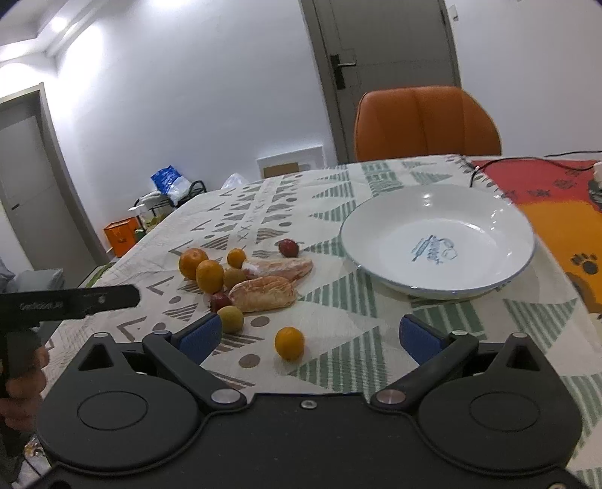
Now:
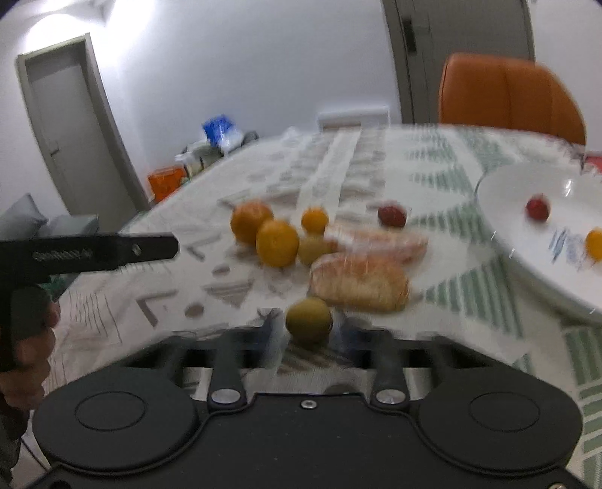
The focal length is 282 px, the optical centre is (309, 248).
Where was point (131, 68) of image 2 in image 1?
[82, 120]
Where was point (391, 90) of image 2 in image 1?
[324, 127]
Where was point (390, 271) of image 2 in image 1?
[279, 284]
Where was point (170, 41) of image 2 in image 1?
[118, 93]
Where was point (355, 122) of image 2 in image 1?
[291, 162]
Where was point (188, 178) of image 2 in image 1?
[142, 229]
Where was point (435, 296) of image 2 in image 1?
[312, 297]
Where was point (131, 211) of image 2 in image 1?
[92, 264]
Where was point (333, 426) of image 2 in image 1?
on the gripper
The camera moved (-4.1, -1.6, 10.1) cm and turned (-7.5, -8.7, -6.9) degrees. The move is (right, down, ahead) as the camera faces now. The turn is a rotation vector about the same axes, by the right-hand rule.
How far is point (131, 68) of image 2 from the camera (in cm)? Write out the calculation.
Match in image 1: (82, 120)
Lens distortion: too large to triangulate
Estimated depth ~ 172.9 cm
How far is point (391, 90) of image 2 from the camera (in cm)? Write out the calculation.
Match in image 1: (324, 127)
Lens distortion: too large to triangulate
Estimated depth ~ 140.2 cm
